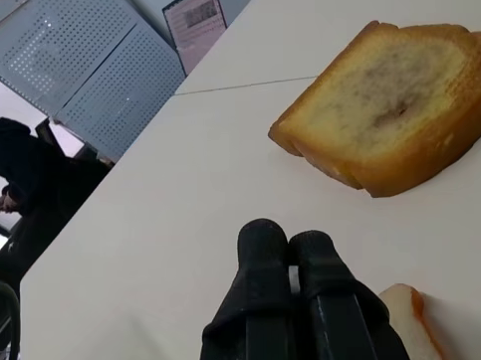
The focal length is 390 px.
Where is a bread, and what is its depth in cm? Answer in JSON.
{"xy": [408, 95], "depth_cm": 20.6}
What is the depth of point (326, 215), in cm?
22.3
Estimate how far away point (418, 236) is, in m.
0.174
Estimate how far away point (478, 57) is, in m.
0.188
